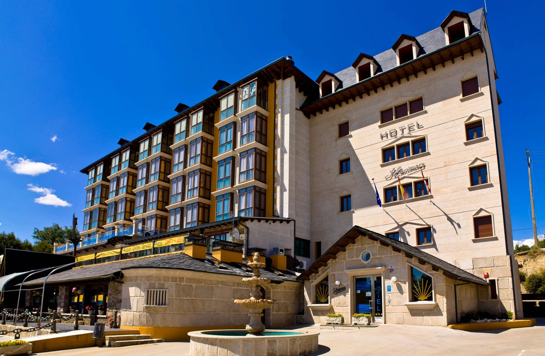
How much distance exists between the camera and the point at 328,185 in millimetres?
36719

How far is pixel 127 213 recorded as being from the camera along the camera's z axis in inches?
2079

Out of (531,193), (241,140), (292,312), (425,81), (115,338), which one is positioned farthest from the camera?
(531,193)

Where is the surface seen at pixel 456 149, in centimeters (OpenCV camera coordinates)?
(1280, -200, 2942)

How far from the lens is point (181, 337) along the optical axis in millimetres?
21266

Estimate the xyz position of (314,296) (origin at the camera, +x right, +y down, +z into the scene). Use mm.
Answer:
(2550, 7271, 25938)

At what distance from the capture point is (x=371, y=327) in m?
21.8

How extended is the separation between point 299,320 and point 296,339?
11.7 metres

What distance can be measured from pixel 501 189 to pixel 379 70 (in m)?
14.3

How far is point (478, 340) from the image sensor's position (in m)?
17.1

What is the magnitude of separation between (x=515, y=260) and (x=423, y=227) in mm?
5880

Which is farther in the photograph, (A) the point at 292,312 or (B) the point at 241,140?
(B) the point at 241,140

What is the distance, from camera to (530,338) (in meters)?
17.5

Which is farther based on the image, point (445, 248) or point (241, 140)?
point (241, 140)

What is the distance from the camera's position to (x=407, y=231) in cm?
3055

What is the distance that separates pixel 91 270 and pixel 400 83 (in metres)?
26.8

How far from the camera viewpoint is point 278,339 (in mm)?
14719

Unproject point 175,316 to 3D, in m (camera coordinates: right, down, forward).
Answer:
(-4.85, 6.96, 21.28)

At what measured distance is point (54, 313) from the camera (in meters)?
20.8

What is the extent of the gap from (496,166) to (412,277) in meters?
10.3

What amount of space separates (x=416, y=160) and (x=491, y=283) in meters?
10.00

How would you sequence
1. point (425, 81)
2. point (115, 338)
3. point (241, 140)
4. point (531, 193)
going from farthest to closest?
point (531, 193)
point (241, 140)
point (425, 81)
point (115, 338)
